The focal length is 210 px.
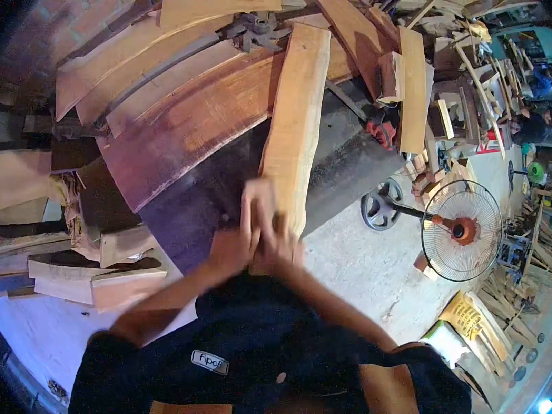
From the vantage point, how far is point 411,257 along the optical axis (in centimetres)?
150.0

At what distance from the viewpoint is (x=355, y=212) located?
1.32m

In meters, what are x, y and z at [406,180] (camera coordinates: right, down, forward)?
(0.980, -0.203, 1.372)

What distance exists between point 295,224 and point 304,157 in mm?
145

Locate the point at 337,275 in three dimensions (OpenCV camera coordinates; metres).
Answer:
(0.434, 0.484, 1.400)

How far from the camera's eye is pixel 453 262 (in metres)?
0.68

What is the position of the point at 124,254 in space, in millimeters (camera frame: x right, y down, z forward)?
(-668, 206, 740)

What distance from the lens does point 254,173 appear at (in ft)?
1.48

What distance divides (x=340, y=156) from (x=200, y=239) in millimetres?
375

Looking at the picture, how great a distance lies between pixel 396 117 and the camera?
17.95 inches

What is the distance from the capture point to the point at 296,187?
44.8cm

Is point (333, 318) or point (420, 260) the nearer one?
point (333, 318)

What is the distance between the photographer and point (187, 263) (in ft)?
1.48

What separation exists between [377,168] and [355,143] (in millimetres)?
95

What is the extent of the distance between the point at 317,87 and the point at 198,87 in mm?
257

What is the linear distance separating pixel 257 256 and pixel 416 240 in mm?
1619

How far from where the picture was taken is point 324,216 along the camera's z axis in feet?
1.64

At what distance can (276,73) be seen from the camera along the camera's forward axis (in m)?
0.40

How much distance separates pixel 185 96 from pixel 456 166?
6.812ft
